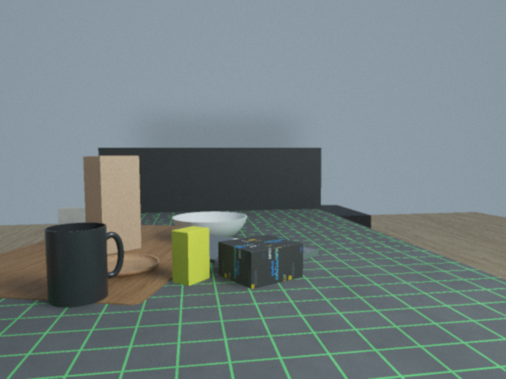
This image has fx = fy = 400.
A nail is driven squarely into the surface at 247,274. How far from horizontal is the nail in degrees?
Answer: 0
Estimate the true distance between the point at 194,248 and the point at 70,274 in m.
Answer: 0.191
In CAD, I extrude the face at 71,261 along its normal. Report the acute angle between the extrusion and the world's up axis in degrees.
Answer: 90
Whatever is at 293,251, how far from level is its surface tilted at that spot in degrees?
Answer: 90
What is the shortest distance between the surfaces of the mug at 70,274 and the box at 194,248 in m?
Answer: 0.077
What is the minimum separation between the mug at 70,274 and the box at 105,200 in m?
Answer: 0.227
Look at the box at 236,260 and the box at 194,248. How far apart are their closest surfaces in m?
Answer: 0.023
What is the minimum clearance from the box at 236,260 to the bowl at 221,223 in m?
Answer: 0.190
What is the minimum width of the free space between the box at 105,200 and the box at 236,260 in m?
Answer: 0.288
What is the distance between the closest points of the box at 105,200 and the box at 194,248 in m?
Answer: 0.256
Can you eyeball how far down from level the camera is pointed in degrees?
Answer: 4
